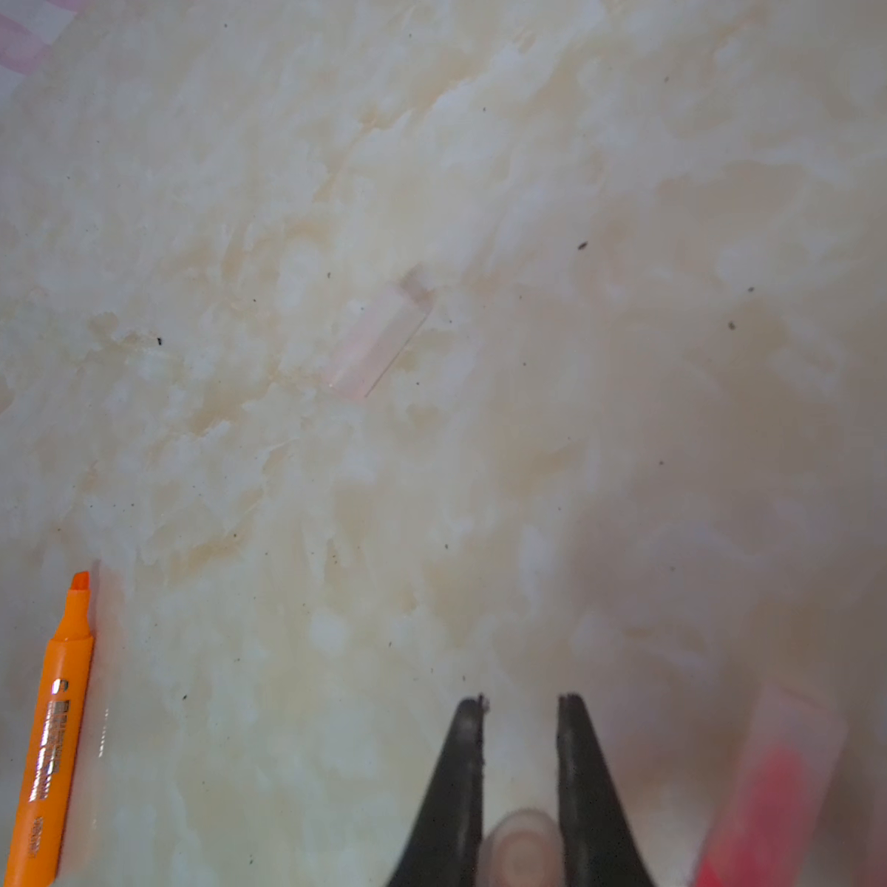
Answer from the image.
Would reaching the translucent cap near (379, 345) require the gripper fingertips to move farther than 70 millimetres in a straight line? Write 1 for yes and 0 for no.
1
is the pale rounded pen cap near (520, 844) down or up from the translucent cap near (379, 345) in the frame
down
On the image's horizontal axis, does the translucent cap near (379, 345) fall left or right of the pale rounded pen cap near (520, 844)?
left
